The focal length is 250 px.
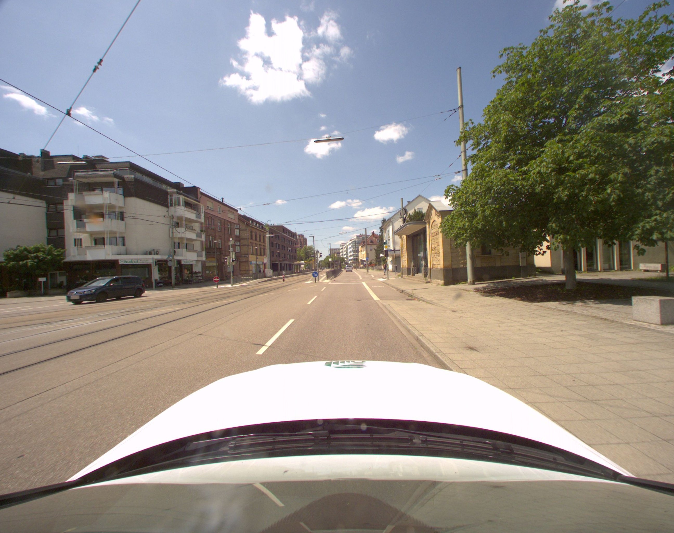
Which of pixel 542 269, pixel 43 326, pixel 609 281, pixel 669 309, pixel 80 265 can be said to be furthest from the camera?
pixel 80 265

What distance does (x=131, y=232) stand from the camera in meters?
27.7

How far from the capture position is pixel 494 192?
808 cm

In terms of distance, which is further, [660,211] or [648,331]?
[660,211]

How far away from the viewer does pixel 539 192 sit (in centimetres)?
771

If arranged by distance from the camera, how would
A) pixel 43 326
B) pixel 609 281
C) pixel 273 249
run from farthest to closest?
pixel 273 249, pixel 609 281, pixel 43 326

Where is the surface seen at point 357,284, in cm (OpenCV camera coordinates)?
(140, 171, 2297)

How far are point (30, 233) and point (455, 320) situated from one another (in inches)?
1620

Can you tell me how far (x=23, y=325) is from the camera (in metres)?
8.52

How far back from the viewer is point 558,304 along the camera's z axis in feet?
24.5

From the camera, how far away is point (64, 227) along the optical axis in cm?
2787

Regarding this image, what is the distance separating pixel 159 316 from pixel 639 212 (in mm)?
14958

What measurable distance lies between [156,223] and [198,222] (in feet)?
21.2

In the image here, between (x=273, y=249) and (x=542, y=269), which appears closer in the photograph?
(x=542, y=269)

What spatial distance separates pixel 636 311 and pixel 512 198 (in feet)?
14.1

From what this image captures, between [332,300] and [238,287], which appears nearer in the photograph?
[332,300]

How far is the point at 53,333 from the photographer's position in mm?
6960

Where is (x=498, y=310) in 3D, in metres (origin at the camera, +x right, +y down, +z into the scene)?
(4.61, 1.30, 7.42)

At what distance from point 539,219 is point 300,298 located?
35.0 ft

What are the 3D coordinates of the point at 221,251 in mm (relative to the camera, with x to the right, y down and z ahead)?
(-20596, -2319, 43046)

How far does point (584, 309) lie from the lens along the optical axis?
21.7 ft

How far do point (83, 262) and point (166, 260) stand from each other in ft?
26.9

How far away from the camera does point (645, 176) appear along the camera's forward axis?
7217 mm
